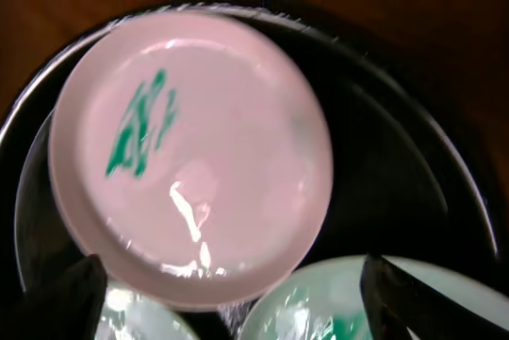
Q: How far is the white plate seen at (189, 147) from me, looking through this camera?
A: 19.8 centimeters
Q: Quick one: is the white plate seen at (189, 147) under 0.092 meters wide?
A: Nope
